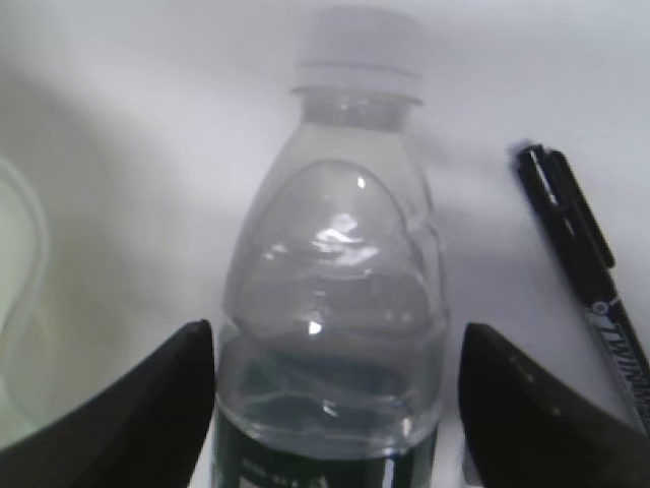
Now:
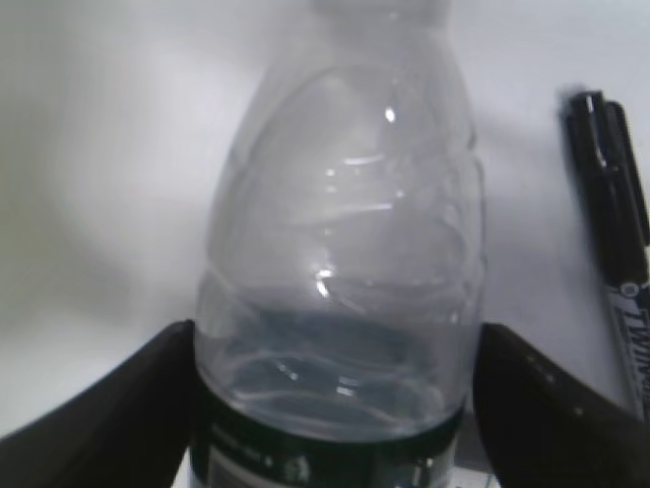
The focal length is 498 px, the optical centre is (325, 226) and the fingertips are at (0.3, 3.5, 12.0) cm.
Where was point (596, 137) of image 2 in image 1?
[544, 182]
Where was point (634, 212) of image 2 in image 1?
[590, 241]
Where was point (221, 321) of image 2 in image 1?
[238, 364]
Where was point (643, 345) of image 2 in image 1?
[624, 355]
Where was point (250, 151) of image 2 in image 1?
[257, 225]
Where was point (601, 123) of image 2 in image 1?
[547, 171]
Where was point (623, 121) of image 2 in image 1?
[566, 168]
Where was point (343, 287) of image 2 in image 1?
[336, 335]
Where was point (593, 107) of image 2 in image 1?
[537, 159]
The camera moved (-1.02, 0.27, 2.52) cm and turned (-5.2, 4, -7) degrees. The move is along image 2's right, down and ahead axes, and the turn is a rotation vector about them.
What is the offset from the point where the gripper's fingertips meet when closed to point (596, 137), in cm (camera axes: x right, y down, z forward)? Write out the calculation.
Match in image 1: (544, 182)
Lens distortion: small
Corrected for the turn = (544, 182) rotated by (5.2, -4, 7) degrees = (512, 163)
Shift in x = 512 - 596 = -84 px
Pixels from centre = 512 - 325 = 187 px
Depth = (focal length * move right - pixels from centre * move ahead) / shift = (498 * (-1.02) - 187 * 2.52) / (-84) = (-507.96 - 471.24) / (-84) = -979.2 / (-84) = 11.7 cm
Right of the camera = (x - centre x) * depth / focal length = (596 - 325) * 11.7 / 498 = 6.4 cm
Down from the camera = (y - centre y) * depth / focal length = (137 - 226) * 11.7 / 498 = -2.1 cm
From the fingertips = (right, down, depth) - fingertips = (6.4, -2.1, 11.7) - (0.3, 3.5, 12.0) = (6.1, -5.6, -0.3) cm
Between the fingers? no
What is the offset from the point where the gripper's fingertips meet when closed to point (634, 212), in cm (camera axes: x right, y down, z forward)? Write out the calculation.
Match in image 1: (590, 241)
Lens distortion: small
Corrected for the turn = (590, 241) rotated by (5.2, -4, 7) degrees = (546, 225)
Shift in x = 546 - 634 = -88 px
Pixels from centre = 546 - 325 = 221 px
Depth = (focal length * move right - pixels from centre * move ahead) / shift = (498 * (-1.02) - 221 * 2.52) / (-88) = (-507.96 - 556.92) / (-88) = -1064.88 / (-88) = 12.1 cm
Right of the camera: about 7.4 cm
Down from the camera: about -0.3 cm
From the fingertips = (right, down, depth) - fingertips = (7.4, -0.3, 12.1) - (0.3, 3.5, 12.0) = (7.1, -3.8, 0.1) cm
Between the fingers? no
